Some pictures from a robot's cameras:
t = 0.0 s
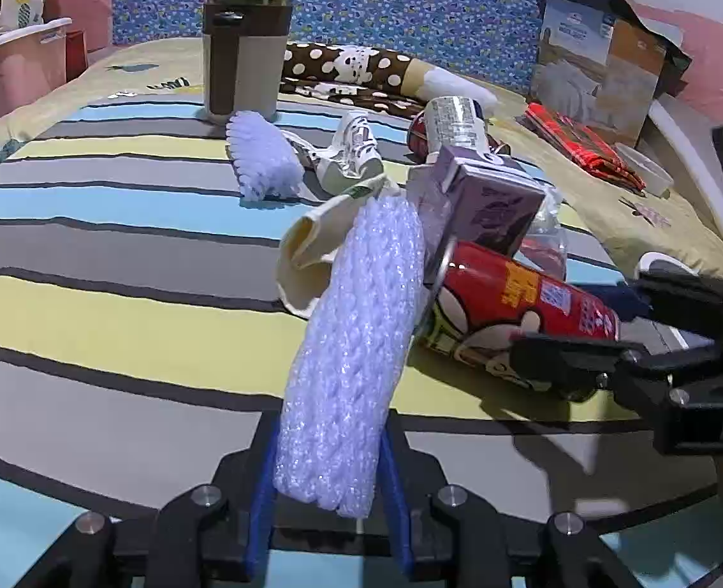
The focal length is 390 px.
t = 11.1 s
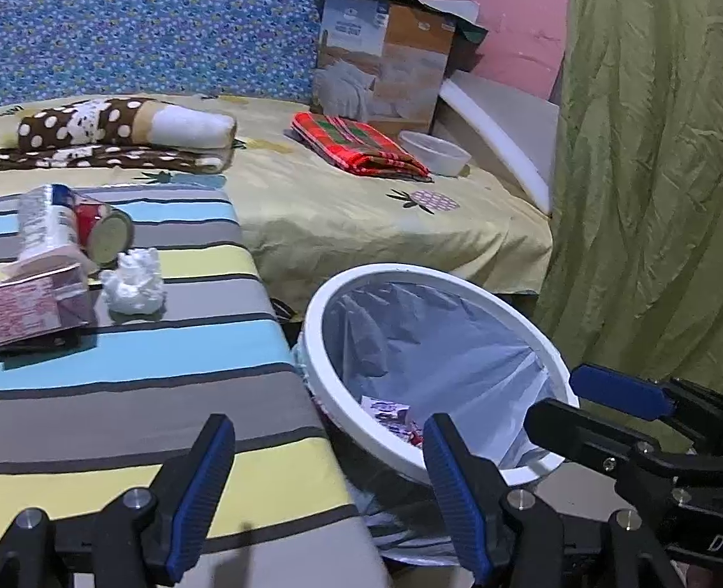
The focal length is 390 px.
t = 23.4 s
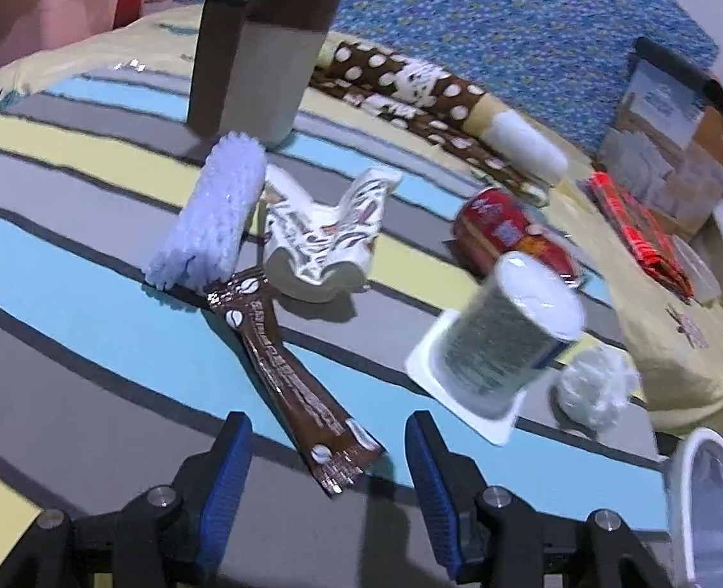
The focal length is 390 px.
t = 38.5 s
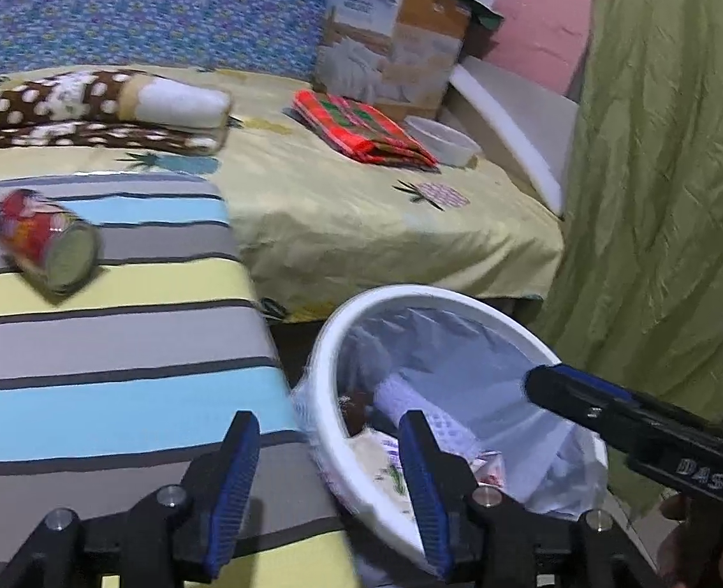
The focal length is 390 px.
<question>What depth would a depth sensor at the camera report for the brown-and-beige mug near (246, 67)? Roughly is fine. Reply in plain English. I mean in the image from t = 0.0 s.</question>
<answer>302mm or so.</answer>
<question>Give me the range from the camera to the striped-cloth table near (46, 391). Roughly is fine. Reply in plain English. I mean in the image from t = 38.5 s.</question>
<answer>The camera is 152mm from the striped-cloth table near (46, 391).</answer>
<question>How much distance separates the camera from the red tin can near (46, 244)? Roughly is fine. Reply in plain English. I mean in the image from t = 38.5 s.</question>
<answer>About 175mm from the camera.</answer>
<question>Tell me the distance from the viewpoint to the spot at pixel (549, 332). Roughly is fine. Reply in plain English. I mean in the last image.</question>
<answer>I'd estimate 930mm.</answer>
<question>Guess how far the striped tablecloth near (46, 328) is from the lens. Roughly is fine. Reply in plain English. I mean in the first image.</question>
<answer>Depth: 136mm.</answer>
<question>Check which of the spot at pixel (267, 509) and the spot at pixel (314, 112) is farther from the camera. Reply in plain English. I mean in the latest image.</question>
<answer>The spot at pixel (314, 112) is more distant.</answer>
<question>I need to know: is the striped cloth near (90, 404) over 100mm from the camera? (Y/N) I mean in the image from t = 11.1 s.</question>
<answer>Y</answer>
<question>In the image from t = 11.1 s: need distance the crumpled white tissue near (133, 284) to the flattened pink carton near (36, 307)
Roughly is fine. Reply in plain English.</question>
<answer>Estimated: 70mm.</answer>
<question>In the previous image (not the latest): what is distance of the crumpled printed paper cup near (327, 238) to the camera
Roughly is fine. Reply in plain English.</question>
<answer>Around 166mm.</answer>
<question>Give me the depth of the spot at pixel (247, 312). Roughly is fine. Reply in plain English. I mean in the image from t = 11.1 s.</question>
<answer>Somewhere near 279mm.</answer>
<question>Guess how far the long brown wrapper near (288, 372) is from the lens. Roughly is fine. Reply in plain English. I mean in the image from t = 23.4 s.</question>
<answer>139mm or so.</answer>
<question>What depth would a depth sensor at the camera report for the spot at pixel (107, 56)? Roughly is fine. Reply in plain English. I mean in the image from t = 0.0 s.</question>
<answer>Looks like 979mm.</answer>
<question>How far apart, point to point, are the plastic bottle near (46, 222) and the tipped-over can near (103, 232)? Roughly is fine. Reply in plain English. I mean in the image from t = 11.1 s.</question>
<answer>I'd say 57mm.</answer>
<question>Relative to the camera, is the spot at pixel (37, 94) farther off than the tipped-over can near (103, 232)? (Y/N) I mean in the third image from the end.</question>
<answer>Y</answer>
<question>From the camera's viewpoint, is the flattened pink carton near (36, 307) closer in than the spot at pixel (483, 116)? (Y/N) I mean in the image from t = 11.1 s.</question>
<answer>Y</answer>
